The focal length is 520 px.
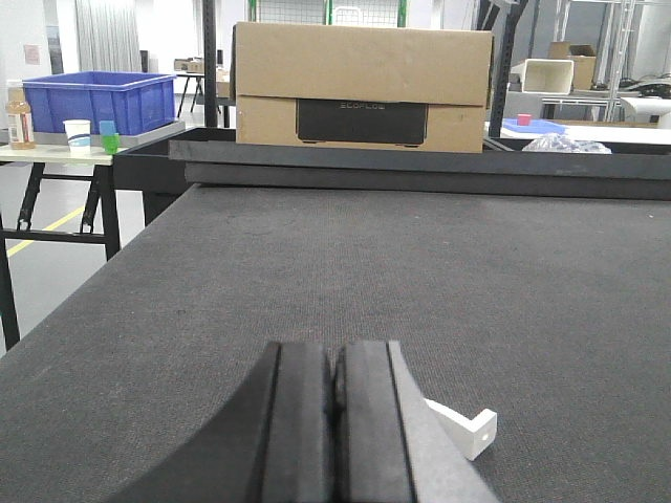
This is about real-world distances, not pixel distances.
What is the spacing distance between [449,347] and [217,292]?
0.243 metres

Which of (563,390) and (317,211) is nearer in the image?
(563,390)

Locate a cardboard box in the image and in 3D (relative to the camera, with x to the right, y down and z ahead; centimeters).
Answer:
[361, 88], at (6.9, -25.6, 94.8)

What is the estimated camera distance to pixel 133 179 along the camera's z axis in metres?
1.359

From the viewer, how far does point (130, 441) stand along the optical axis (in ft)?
1.102

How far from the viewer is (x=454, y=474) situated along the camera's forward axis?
0.244 ft

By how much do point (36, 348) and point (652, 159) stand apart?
40.03 inches

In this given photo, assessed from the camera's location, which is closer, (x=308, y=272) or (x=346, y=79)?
(x=308, y=272)

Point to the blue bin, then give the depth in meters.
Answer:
[95,102], 1.471 meters

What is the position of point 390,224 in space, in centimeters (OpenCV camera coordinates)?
(10.3, -0.5, 79.0)

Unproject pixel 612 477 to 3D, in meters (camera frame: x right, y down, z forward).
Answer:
(0.179, 0.155, 0.322)

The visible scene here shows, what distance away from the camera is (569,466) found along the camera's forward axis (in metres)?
0.330

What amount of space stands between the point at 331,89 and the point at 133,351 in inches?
25.50

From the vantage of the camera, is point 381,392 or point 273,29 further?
point 273,29

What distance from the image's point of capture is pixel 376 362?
100 mm

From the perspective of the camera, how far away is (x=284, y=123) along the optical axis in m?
0.966

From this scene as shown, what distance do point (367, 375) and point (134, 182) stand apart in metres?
1.370

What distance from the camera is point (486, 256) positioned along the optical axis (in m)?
0.680

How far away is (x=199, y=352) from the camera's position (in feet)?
1.438
